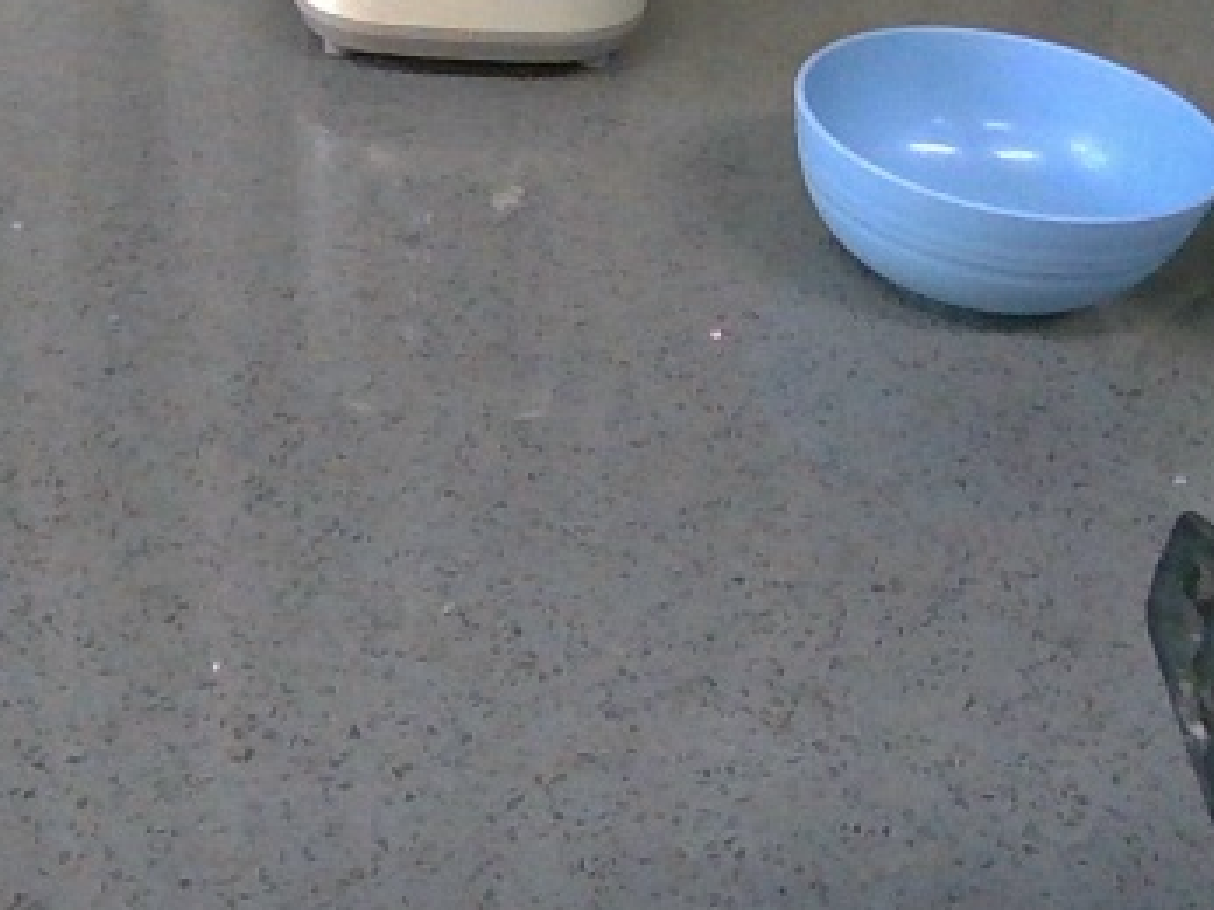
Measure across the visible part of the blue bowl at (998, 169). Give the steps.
Physical span ~ 11.7 cm
Edge pixels: (800, 139), (1204, 207)
Apparent span = sqrt((1204 - 800)**2 + (207 - 139)**2) = 410 px
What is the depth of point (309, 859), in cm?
27.9
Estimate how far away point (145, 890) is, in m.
0.273
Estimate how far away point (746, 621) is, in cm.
33.6
